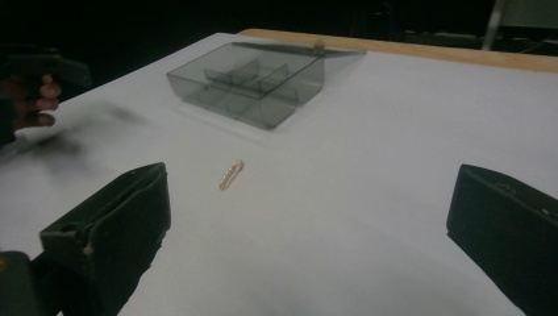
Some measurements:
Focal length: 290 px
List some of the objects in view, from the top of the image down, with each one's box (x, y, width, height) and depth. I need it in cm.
transparent gray plastic box: [167, 42, 157, 87]; 38.6 cm
copper paper clip: [220, 161, 23, 29]; 28.0 cm

